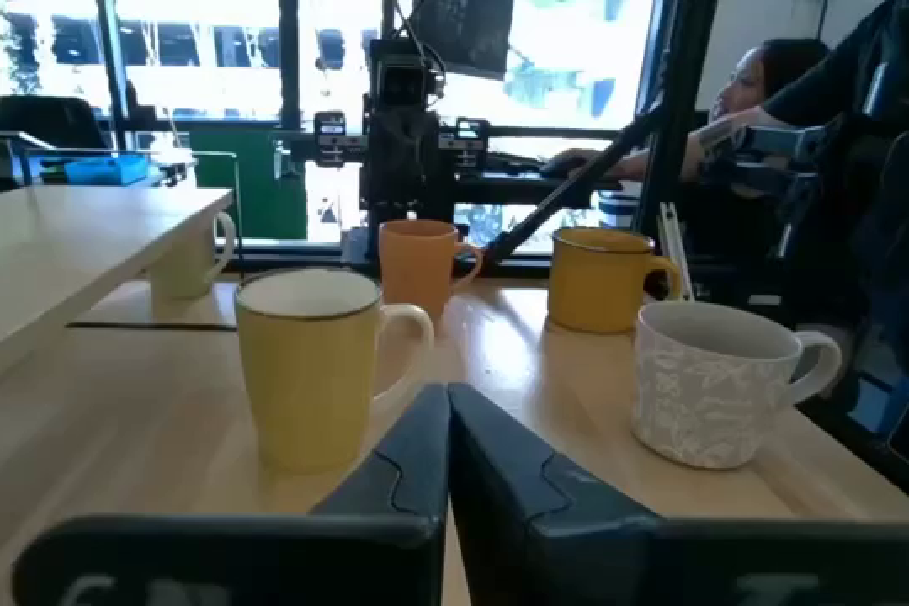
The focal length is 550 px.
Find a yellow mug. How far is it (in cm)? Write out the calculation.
Location: (606, 260)
Edges: (551, 280), (680, 280)
Size in pixels = 680 - 551 = 129 px
True size ≈ 14.0 cm
Depth = focal length × true size / size in pixels = 550 × 14.0 / 129 = 59.7 cm
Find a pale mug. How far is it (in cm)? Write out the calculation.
Location: (711, 334)
Edges: (710, 468), (745, 312)
Size in pixels = √((745 - 710)² + (468 - 312)²) = 160 px
True size ≈ 12.2 cm
Depth = focal length × true size / size in pixels = 550 × 12.2 / 160 = 41.9 cm
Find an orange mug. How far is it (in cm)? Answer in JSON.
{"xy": [418, 241], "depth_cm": 58.4}
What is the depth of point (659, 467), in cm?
38.6
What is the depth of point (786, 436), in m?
0.426
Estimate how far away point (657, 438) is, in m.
0.394
